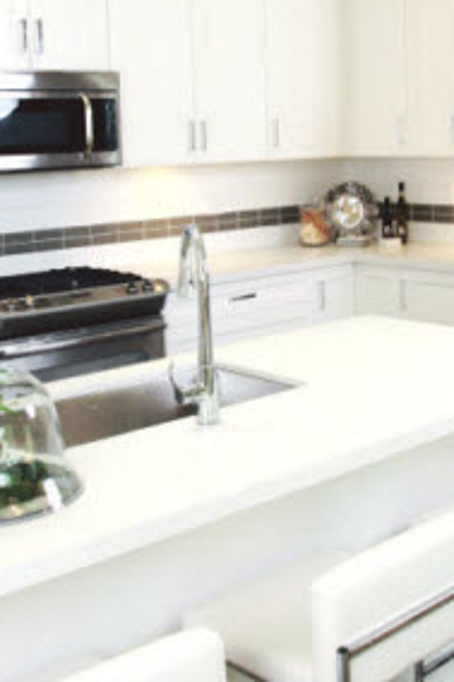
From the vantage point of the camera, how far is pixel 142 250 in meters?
4.92

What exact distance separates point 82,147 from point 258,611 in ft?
8.72

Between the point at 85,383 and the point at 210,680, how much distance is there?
1.16 m

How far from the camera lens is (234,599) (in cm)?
205

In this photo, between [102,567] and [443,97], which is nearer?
[102,567]

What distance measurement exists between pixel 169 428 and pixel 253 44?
3.11 meters

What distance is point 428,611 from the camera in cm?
178

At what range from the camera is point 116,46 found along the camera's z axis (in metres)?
4.28

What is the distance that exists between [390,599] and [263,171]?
389 cm

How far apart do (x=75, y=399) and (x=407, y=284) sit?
260 cm

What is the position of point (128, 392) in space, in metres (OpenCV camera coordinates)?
(-0.24, 0.12, 2.57)

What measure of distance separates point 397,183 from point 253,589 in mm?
3737

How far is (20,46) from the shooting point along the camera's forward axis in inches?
157

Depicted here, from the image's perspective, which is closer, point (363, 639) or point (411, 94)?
point (363, 639)

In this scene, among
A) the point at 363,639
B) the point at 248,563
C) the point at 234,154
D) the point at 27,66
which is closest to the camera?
the point at 363,639

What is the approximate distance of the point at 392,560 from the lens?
5.67ft

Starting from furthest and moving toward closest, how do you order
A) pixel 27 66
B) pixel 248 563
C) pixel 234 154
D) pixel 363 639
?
pixel 234 154 > pixel 27 66 > pixel 248 563 > pixel 363 639

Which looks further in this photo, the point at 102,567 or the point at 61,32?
the point at 61,32

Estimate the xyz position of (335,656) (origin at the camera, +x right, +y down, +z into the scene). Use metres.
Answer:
(0.18, 0.50, 1.68)

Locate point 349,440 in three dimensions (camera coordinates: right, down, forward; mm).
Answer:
(244, 194, 2017)

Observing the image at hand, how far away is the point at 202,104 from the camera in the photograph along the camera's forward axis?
465cm

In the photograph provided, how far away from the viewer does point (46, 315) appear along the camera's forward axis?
379cm

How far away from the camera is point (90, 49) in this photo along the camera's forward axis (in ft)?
13.8
